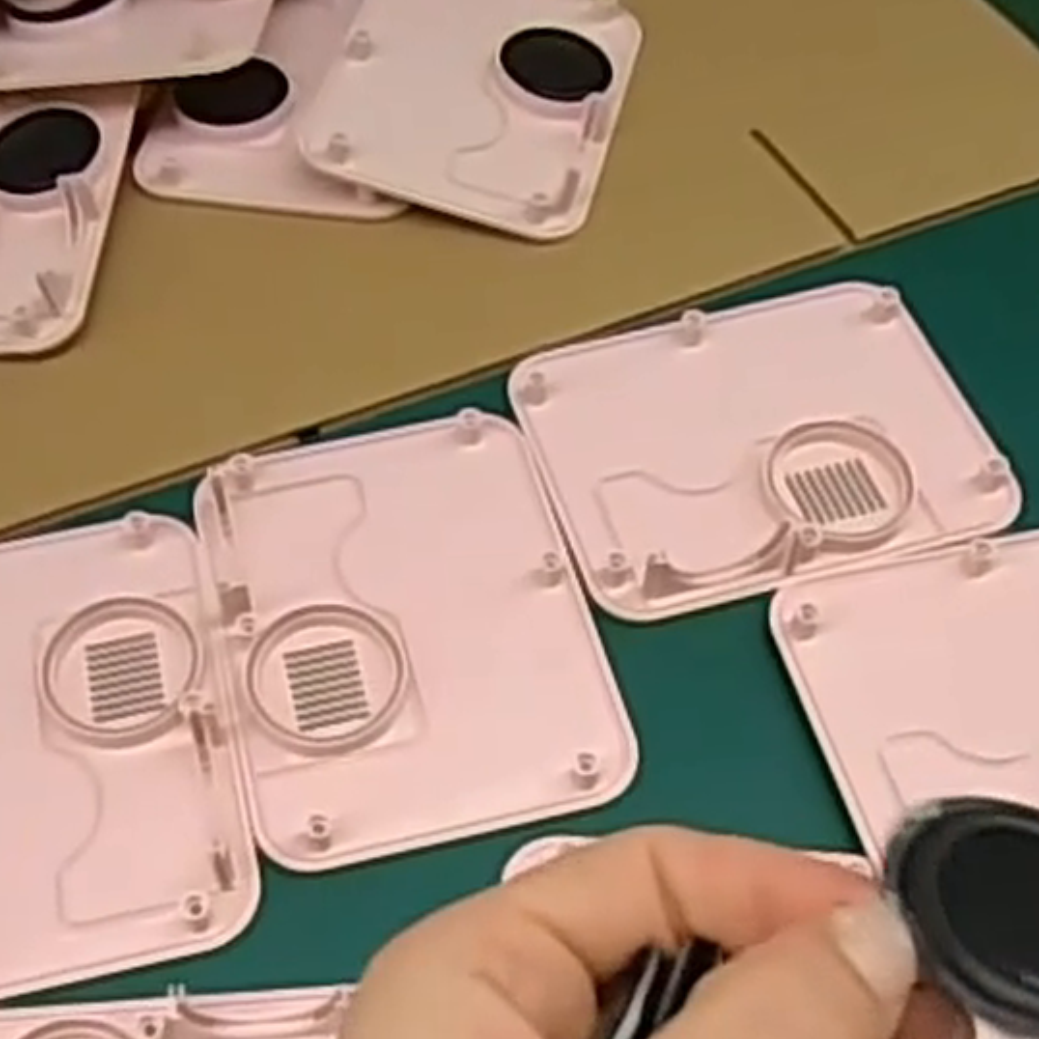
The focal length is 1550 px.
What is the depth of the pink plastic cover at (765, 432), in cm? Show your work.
Endpoints: (551, 500), (963, 393)
Physical span: about 12.3 cm
Span in the image = sqrt((963 - 551)^2 + (500 - 393)^2) = 426 px
Distance = focal length * physical span / span in the image = 1550 * 12.3 / 426 = 44.8 cm
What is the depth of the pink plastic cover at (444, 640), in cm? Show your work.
Endpoints: (368, 433), (456, 838)
Physical span: about 11.0 cm
Span in the image = sqrt((456 - 368)^2 + (838 - 433)^2) = 414 px
Distance = focal length * physical span / span in the image = 1550 * 11.0 / 414 = 41.2 cm
